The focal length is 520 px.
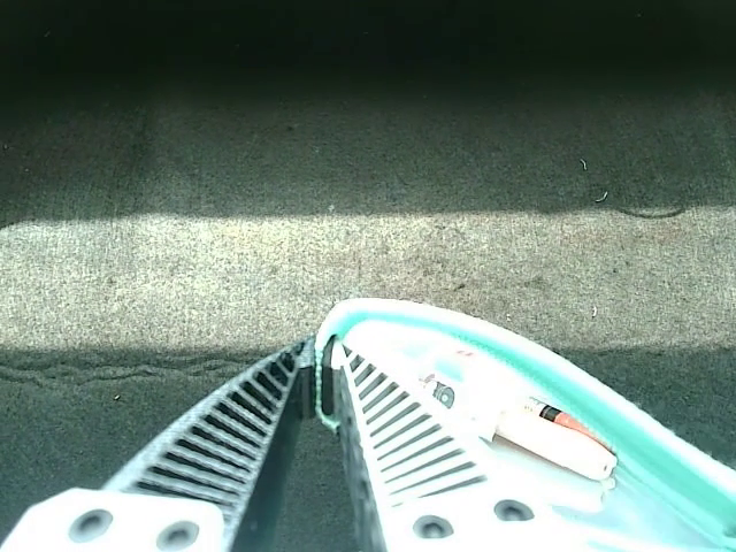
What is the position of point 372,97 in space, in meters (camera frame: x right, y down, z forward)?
(-0.001, -0.123, 0.336)

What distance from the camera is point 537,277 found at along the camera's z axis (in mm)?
308

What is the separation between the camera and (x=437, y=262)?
1.019 feet

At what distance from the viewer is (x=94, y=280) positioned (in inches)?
12.29

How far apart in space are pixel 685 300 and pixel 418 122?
0.19 m

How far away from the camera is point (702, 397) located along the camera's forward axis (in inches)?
11.47

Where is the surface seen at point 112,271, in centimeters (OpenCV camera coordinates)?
(-15.7, -0.9, 31.3)

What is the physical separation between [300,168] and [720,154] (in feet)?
0.85

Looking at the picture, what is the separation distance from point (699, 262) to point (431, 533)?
30.1 centimetres

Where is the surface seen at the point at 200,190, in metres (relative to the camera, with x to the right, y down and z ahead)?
(-0.108, -0.061, 0.324)

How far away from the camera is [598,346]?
11.70 inches

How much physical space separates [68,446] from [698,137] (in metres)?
0.42

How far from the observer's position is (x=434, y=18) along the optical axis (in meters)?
0.35

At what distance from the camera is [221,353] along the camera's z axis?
301 mm

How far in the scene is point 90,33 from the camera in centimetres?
34.8

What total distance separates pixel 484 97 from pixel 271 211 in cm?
15.4

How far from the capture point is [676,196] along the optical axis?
12.46 inches

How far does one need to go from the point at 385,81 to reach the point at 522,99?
0.09 m
